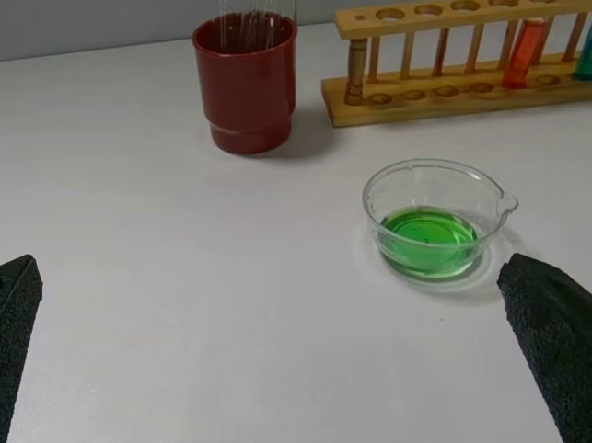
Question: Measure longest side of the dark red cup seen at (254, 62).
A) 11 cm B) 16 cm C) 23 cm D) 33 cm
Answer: A)

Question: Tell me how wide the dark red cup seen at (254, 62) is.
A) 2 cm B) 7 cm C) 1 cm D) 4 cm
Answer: B)

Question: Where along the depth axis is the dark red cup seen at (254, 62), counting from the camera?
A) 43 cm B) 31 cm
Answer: A)

